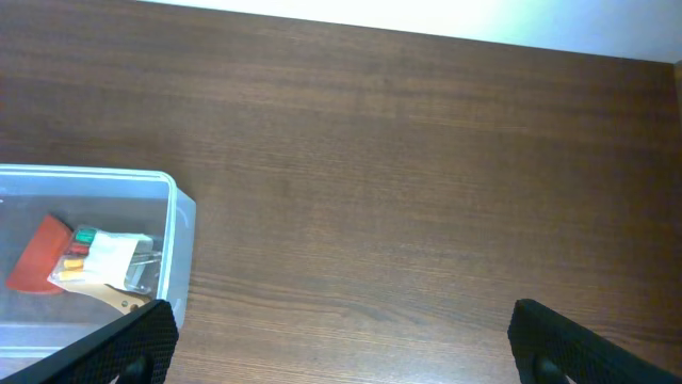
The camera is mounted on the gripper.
Question: What's the depth of the spot at pixel (496,195) in this frame (cm)? Number only.
Answer: 48.4

Question: From the camera, how far is the spot at pixel (78,64) (cm)? Number only.
Answer: 50.2

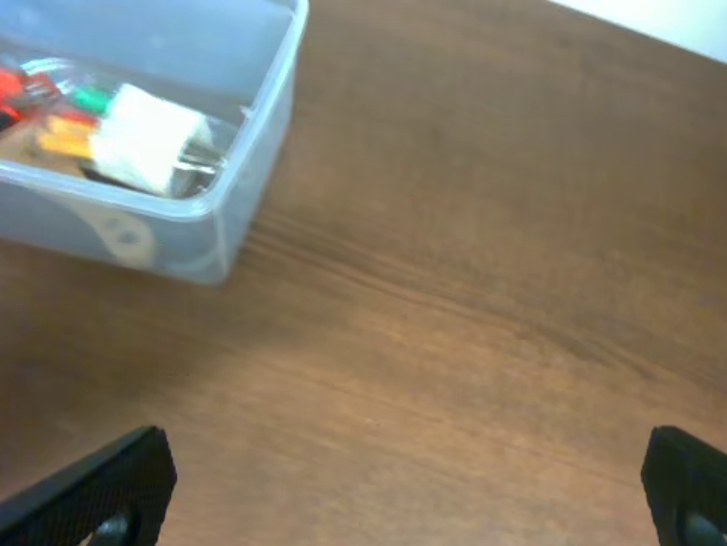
Question: What's the depth of the spot at pixel (549,175) in this frame (cm)? Number only.
Answer: 40.6

Question: From the camera, how far is the spot at pixel (38,366) (cm)? Number only.
Answer: 28.2

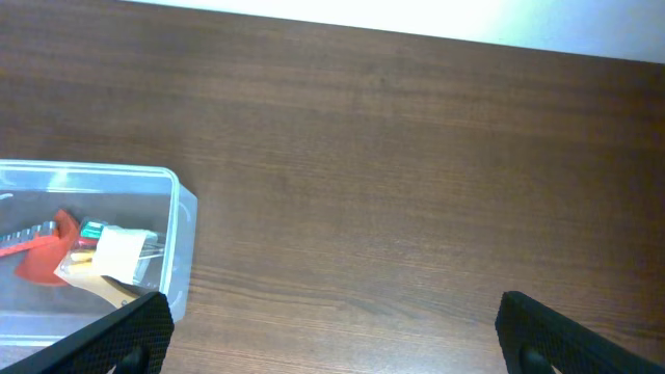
Question: What's the depth of the spot at pixel (368,37) in this frame (cm)? Number only.
Answer: 53.5

Question: From the camera, how far is the spot at pixel (60,117) (cm)? Number only.
Answer: 48.7

